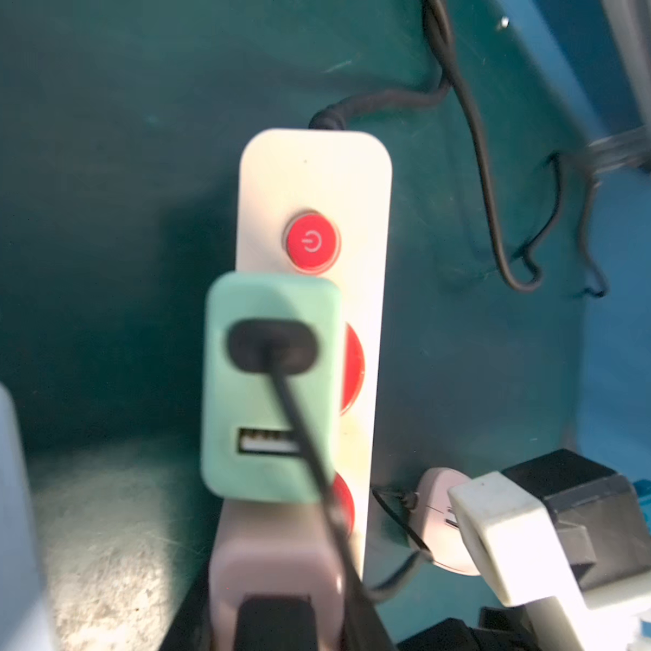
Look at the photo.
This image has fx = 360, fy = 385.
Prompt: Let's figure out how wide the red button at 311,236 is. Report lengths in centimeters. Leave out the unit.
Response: 1.4

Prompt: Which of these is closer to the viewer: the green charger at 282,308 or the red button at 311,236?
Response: green charger

